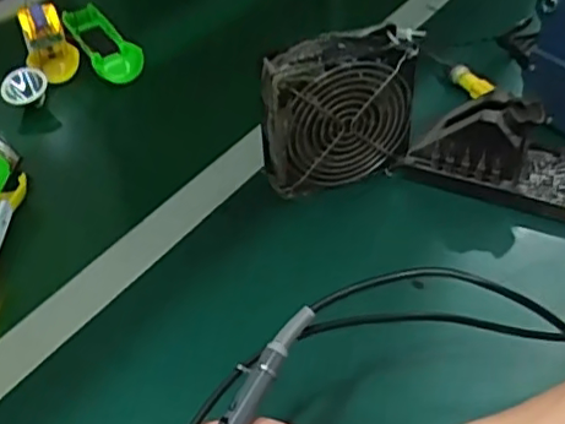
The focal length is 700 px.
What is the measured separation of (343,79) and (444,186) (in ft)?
0.432

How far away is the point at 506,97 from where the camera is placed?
545 millimetres

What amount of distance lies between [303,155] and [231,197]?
0.072m

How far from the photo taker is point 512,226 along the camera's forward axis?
540 millimetres

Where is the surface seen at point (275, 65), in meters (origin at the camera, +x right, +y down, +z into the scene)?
(-0.005, -0.111, 0.533)

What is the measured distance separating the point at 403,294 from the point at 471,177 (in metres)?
0.193

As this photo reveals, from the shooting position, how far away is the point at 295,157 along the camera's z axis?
0.563 metres

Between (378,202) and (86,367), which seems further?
(378,202)

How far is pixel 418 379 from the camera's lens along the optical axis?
0.462 meters

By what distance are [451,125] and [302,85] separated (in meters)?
0.130

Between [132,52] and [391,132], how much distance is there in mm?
336

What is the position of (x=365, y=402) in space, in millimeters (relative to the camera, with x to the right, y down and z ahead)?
(54, 123, 455)

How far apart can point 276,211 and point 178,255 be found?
91 millimetres

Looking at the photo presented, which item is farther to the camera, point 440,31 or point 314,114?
point 440,31

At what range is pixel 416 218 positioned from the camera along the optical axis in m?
0.582

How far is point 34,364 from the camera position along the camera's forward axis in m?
0.502

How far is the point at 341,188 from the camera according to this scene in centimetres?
59.5

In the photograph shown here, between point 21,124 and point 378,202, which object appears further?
point 21,124

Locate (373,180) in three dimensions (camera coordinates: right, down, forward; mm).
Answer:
(77, -27, 598)

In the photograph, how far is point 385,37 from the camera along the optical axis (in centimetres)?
53.5

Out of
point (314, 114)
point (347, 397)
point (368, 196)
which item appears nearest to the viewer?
point (347, 397)

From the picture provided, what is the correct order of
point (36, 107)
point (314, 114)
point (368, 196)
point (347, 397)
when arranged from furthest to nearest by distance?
point (36, 107) > point (368, 196) > point (314, 114) > point (347, 397)

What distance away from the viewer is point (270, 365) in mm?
379
